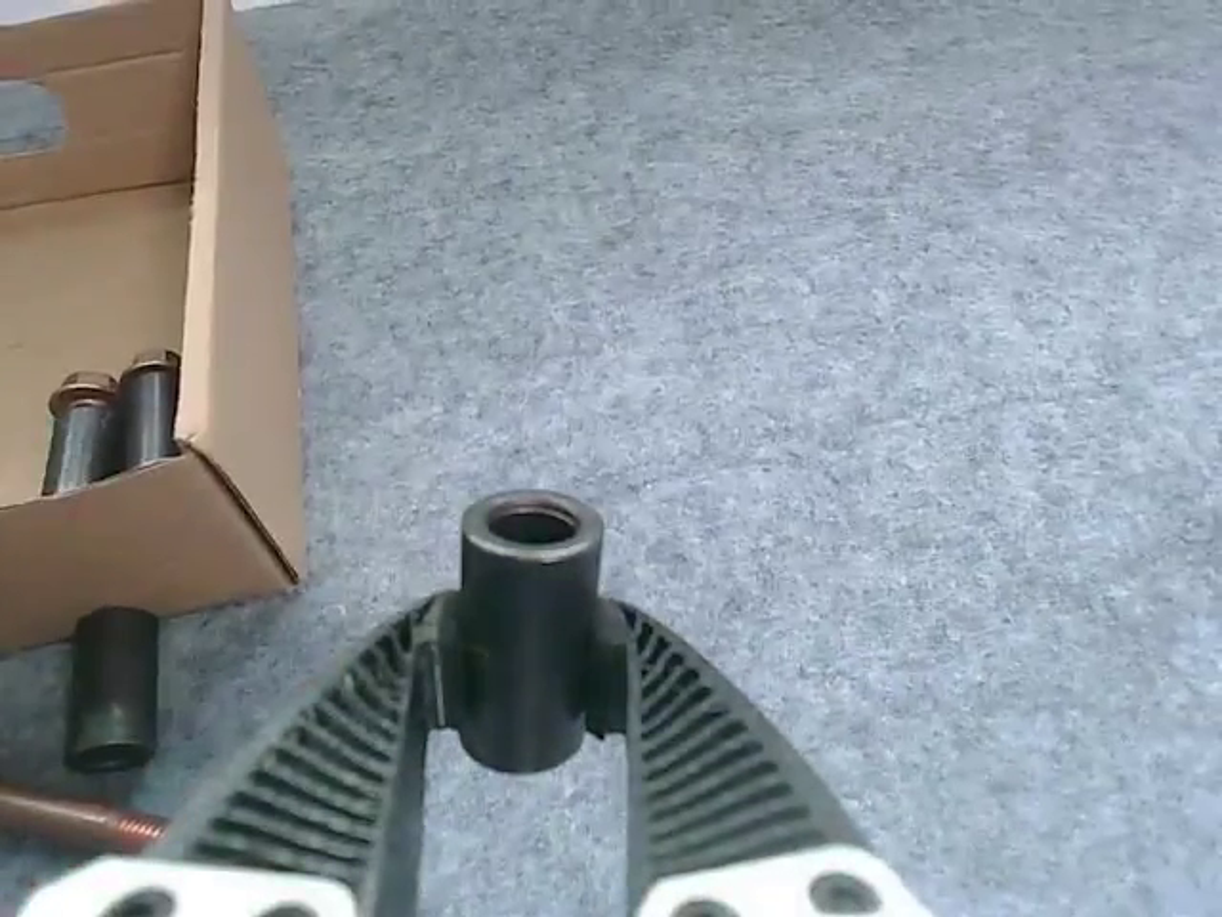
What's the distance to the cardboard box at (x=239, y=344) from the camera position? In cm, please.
21.3 cm
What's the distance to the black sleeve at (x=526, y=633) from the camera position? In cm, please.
11.0 cm
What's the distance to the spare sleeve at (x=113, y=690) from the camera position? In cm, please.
19.6 cm
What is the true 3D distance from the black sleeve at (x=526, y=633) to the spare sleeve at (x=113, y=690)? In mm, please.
138 mm
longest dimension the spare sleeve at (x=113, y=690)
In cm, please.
3.6 cm
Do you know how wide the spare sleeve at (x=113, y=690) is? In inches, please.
0.8 in
